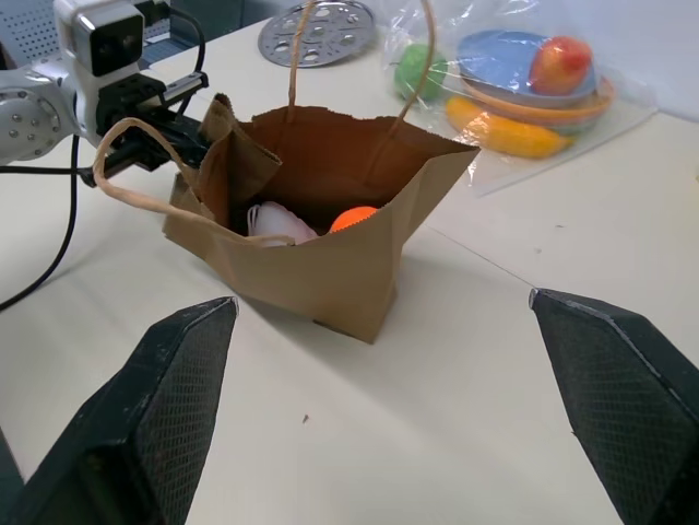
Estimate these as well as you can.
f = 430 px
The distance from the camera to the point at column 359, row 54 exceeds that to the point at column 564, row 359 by 24.7 inches.
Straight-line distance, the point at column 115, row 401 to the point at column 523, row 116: 21.3 inches.
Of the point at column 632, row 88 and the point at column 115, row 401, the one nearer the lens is the point at column 115, row 401.
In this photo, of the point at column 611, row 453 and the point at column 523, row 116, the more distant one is the point at column 523, row 116.
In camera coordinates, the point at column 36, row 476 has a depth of 2.2 inches.
